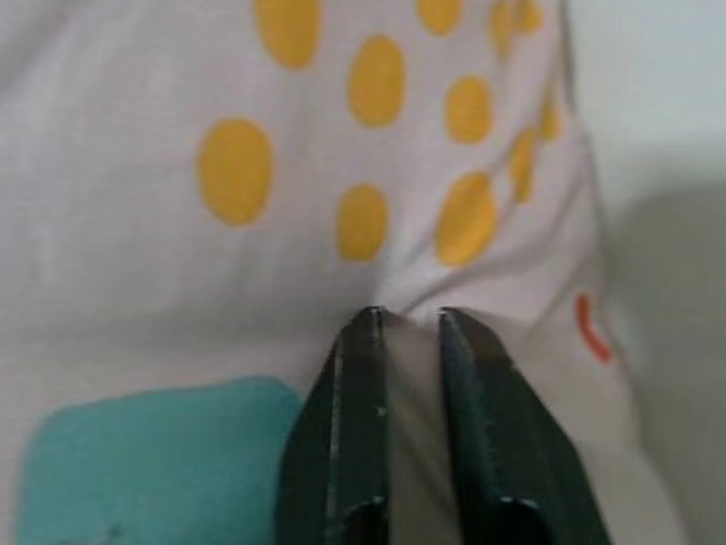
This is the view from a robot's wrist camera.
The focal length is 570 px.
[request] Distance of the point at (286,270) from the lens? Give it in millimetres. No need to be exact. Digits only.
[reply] 95
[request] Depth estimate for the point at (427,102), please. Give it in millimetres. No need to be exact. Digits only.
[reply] 111
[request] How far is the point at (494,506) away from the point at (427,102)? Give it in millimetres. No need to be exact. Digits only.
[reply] 76
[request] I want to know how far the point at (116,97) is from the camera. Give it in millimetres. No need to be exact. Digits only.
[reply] 75
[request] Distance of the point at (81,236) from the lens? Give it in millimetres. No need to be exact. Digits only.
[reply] 74
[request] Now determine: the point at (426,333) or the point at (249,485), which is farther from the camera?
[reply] point at (426,333)
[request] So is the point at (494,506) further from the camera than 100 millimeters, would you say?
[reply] no
